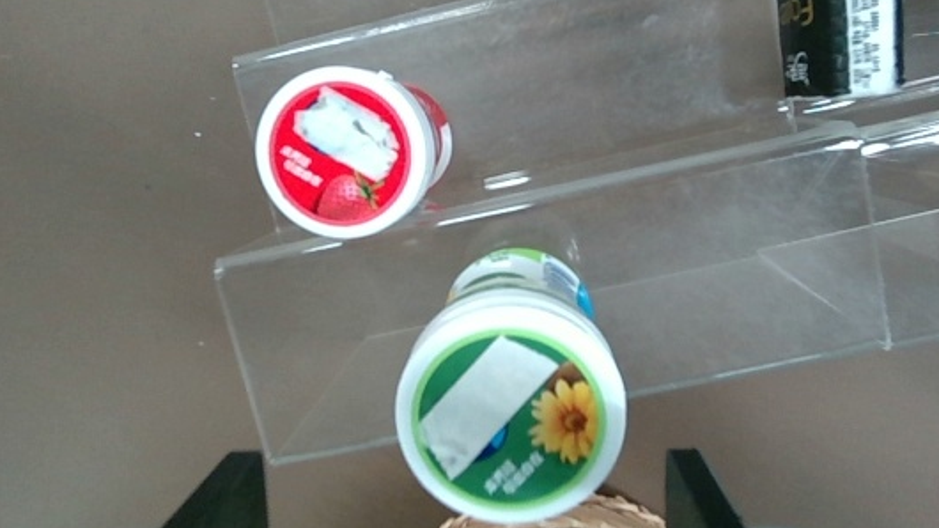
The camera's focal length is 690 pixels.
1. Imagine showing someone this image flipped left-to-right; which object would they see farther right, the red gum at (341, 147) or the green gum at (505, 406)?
The red gum.
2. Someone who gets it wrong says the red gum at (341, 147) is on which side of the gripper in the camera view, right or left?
Right.
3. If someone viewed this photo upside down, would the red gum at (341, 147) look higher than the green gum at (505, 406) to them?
No.
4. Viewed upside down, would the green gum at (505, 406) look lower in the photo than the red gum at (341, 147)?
No.
